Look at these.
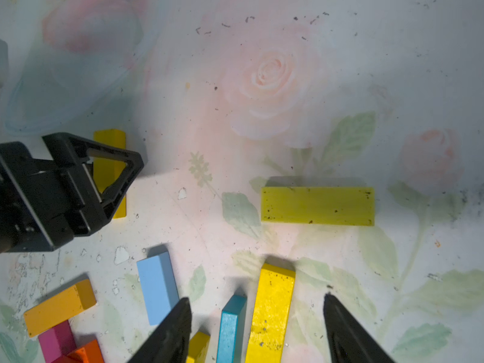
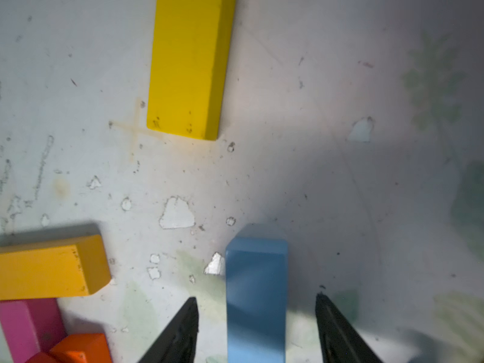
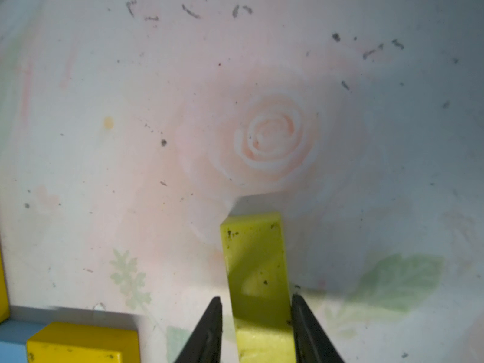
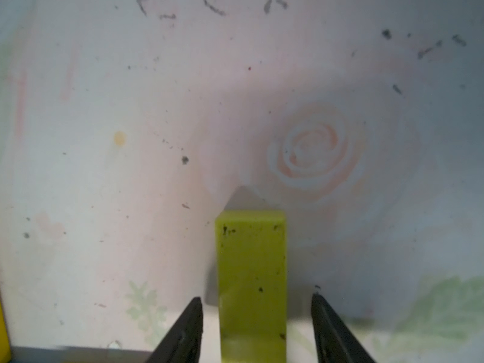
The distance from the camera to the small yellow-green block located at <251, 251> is 0.08m.
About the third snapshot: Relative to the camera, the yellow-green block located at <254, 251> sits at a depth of 0.09m.
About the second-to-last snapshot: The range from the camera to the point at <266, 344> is 0.09m.
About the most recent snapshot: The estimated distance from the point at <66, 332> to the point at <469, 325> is 0.20m.
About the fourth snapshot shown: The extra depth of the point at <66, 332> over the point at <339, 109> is 0.03m.
